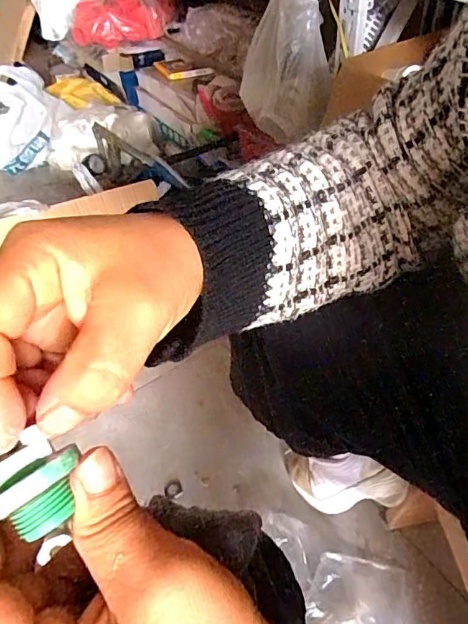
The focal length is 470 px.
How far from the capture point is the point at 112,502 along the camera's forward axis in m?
0.18

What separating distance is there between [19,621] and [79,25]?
1520 millimetres

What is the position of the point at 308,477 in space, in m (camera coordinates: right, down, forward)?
(0.114, 0.236, 0.731)

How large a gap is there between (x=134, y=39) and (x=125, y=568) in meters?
1.55

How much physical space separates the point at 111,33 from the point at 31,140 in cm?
39.1

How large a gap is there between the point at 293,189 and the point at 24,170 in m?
1.38

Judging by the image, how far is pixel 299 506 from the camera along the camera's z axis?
74.4 centimetres

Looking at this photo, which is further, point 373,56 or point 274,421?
point 373,56

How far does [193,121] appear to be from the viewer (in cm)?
122.2

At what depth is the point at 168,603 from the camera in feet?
0.53

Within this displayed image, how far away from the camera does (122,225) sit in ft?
0.64

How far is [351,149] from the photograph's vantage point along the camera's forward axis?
0.948 feet

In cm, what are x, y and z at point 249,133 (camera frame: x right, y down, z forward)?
(4.1, -45.5, 114.6)

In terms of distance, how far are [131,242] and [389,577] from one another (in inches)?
25.84

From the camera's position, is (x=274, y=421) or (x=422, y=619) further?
(x=422, y=619)

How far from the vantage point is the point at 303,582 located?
64.8 centimetres

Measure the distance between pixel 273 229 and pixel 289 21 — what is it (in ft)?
2.28

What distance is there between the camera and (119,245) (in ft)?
0.62

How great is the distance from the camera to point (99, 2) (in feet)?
4.39

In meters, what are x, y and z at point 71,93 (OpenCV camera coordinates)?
(-0.511, -0.704, 1.501)

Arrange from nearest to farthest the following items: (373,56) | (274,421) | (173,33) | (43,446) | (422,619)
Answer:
(43,446) < (274,421) < (422,619) < (373,56) < (173,33)

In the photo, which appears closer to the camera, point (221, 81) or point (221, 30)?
point (221, 81)

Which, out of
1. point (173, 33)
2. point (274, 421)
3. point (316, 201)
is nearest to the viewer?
point (316, 201)
